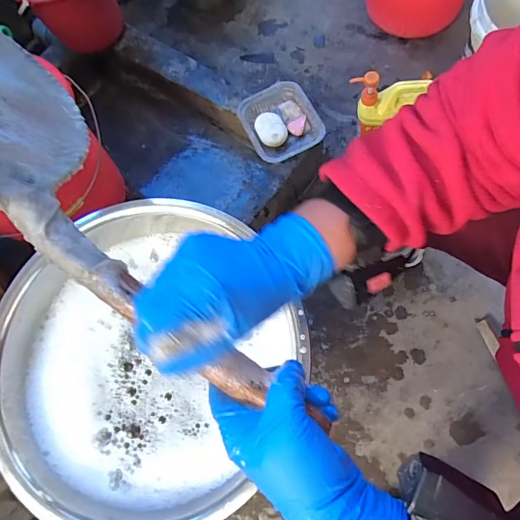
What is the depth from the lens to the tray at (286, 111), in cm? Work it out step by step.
Edges: (264, 89), (298, 155)
True size parallel to the image plane ≈ 15.8 cm
Apparent size = √((298 - 264)² + (155 - 89)²) = 74 px
Focal length ≈ 390 px
Depth = focal length × true size / apparent size = 390 × 15.8 / 74 = 83.3 cm
